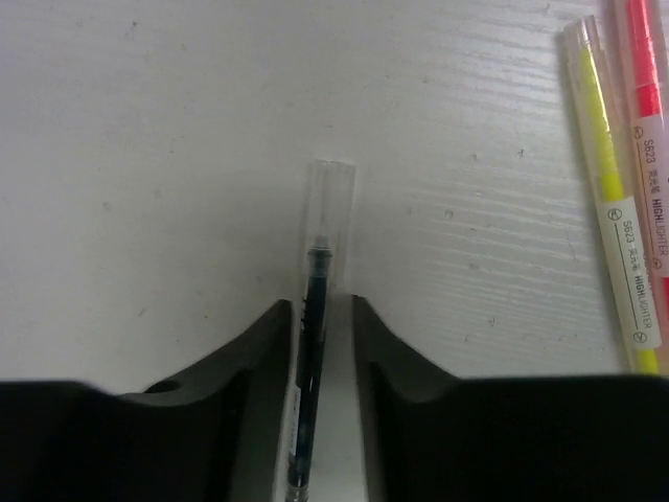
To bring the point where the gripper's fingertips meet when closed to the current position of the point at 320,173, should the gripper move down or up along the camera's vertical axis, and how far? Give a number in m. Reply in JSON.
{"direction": "up", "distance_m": 0.047}

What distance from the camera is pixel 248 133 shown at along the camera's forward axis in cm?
14.5

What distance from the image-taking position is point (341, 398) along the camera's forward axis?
159 mm

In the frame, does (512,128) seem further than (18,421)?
Yes

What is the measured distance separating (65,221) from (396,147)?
13.6 centimetres

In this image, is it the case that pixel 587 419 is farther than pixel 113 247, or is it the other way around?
pixel 113 247

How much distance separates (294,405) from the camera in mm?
160

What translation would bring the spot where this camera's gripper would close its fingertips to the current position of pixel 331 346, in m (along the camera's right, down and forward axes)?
(0.003, 0.016, 0.006)

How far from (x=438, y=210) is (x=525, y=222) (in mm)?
28

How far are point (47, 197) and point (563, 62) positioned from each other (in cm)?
19.4

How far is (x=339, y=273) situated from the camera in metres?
0.149

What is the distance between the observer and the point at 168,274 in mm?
163

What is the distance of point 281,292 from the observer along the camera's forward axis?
15.5 cm

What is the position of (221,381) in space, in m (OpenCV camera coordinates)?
(-0.022, 0.024, 0.077)

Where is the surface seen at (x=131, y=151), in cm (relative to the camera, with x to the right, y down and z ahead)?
(-7.8, -3.9, 15.5)

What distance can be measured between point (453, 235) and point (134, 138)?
0.122 m

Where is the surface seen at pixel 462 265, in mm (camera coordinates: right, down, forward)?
(43, 4, 140)

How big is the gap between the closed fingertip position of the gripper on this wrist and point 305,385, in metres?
0.031

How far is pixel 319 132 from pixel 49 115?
108mm

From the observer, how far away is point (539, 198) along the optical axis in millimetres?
131

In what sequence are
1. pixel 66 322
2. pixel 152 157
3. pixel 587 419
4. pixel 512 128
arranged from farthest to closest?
pixel 66 322 → pixel 152 157 → pixel 512 128 → pixel 587 419

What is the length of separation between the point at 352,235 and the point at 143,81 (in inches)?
3.72

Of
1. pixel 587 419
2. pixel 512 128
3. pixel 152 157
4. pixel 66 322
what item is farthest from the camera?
pixel 66 322

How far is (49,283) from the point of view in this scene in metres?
0.175

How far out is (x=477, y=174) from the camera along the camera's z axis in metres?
0.133

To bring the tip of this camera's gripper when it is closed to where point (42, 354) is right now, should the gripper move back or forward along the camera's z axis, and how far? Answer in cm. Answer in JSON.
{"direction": "forward", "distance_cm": 3.5}

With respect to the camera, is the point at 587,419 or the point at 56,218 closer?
the point at 587,419
